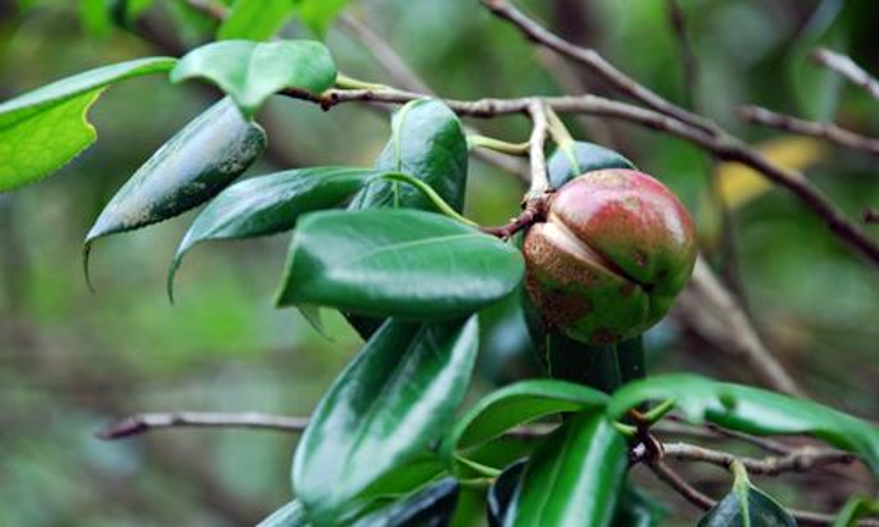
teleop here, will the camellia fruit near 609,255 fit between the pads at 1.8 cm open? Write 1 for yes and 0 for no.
0
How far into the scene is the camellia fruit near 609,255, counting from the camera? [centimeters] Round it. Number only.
25
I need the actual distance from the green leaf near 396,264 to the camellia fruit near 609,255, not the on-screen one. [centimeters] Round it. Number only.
6
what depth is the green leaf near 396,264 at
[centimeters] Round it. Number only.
22
